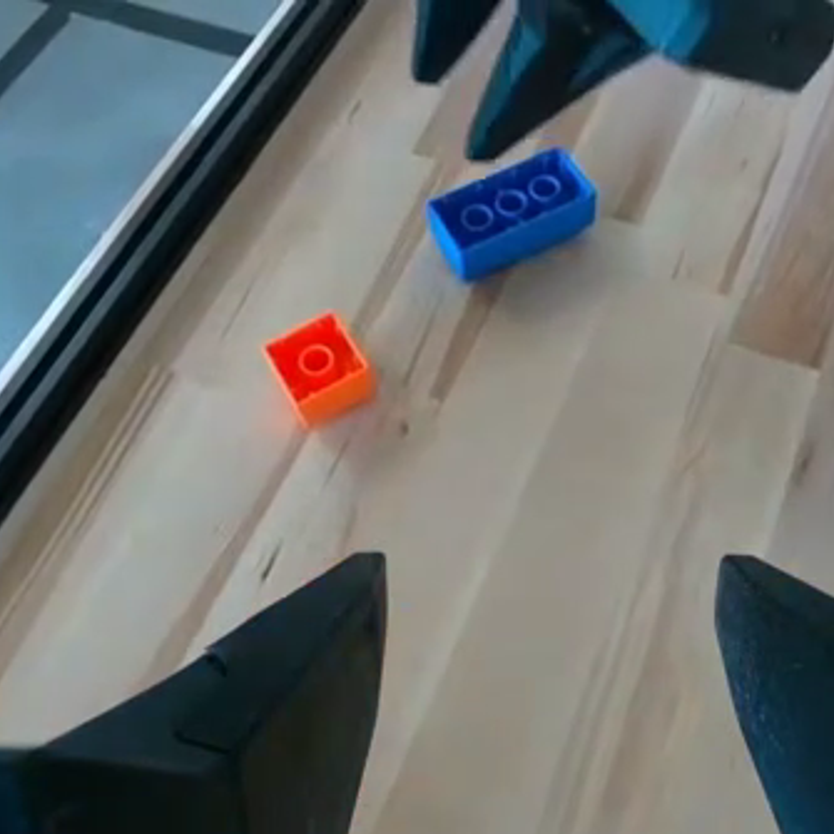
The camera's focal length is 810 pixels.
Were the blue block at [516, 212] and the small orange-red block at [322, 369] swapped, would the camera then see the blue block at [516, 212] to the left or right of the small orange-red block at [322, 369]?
Left.
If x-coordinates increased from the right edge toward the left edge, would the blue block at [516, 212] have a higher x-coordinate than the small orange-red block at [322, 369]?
No.
